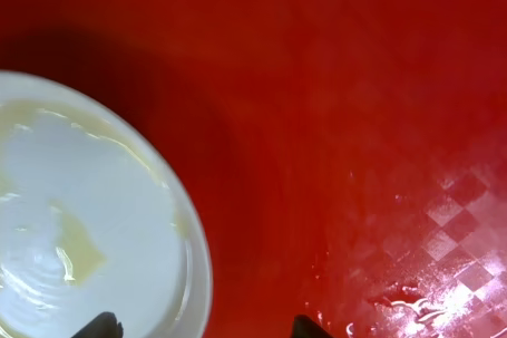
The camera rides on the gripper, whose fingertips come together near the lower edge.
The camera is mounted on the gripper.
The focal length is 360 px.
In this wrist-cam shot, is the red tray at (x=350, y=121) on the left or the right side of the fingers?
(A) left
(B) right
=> (B) right
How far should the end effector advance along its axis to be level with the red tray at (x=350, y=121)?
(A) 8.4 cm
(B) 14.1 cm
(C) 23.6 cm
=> (A) 8.4 cm
